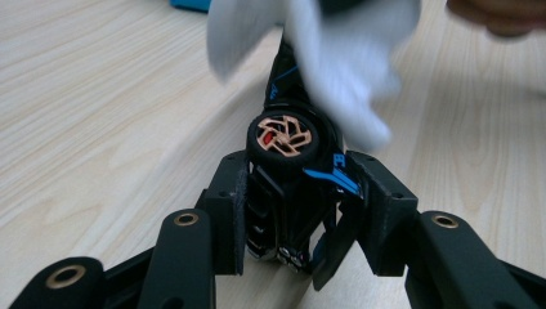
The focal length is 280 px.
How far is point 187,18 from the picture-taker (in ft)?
0.833

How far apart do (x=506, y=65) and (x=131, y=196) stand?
0.331 m

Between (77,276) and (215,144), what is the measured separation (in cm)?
11.5

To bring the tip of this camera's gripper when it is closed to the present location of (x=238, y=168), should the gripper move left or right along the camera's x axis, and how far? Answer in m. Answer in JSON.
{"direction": "left", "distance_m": 0.020}

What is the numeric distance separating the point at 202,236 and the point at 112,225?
9.1cm

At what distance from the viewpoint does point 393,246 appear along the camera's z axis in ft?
0.236

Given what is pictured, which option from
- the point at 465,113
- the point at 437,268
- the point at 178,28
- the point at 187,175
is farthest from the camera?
the point at 178,28

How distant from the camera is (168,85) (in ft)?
0.635

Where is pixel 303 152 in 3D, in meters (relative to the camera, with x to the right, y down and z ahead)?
(0.009, -0.001, 0.086)

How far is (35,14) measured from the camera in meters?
0.233

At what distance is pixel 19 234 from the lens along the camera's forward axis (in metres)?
0.122

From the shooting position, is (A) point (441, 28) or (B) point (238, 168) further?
(A) point (441, 28)

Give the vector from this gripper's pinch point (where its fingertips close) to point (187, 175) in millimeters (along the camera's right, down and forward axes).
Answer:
(-55, 4, 36)

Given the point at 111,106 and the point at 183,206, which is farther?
the point at 111,106

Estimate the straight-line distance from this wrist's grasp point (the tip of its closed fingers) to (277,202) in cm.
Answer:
2.9

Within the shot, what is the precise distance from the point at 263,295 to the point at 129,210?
7.5 centimetres

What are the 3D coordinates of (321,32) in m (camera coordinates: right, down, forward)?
(0.014, -0.036, 0.082)

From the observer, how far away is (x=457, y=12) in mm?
143

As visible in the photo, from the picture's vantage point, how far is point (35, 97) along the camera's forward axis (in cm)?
17.4

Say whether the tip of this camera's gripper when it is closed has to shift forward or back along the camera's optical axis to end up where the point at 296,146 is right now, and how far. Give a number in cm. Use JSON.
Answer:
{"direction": "back", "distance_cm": 2.6}

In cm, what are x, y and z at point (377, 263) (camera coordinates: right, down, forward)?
(2.8, 2.9, 7.4)

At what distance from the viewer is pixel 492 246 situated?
0.141 meters

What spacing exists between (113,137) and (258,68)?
0.369ft

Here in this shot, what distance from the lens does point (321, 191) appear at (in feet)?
0.283

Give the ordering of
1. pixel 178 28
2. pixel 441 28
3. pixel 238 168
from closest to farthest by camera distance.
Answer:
pixel 238 168, pixel 178 28, pixel 441 28

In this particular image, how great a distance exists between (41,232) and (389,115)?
209 millimetres

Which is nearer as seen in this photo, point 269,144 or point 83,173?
point 269,144
